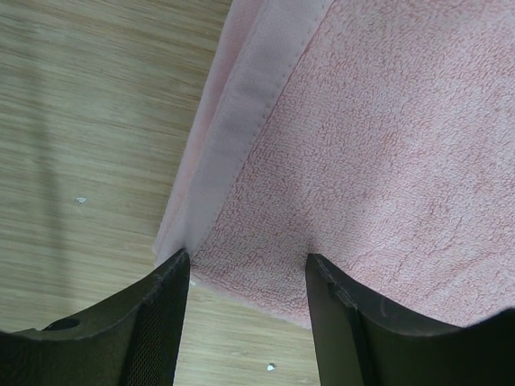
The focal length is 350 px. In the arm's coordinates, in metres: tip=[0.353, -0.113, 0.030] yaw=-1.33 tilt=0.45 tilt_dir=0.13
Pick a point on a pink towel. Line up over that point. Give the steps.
Pink towel: at (368, 132)
Spot straight below the gripper: (249, 249)
Offset right in the picture ≈ 0.047 m
Offset up in the picture ≈ 0.052 m
Picture right, in the arm's axes = (cos(yaw), sin(yaw)) = (cos(-1.33), sin(-1.33)) = (0.238, -0.971)
Picture up, in the arm's axes = (-sin(yaw), cos(yaw)) = (0.971, 0.238)
Move = offset right * picture right + offset up * picture up = 0.047 * (0.238, -0.971) + 0.052 * (0.971, 0.238) = (0.062, -0.033) m
New position = tip + move = (0.353, -0.113) + (0.062, -0.033) = (0.415, -0.146) m
Distance to move = sqrt(0.062^2 + (-0.033)^2) = 0.070 m
Lined up to begin with (within 0.02 m)? 0.070 >= 0.02, so no
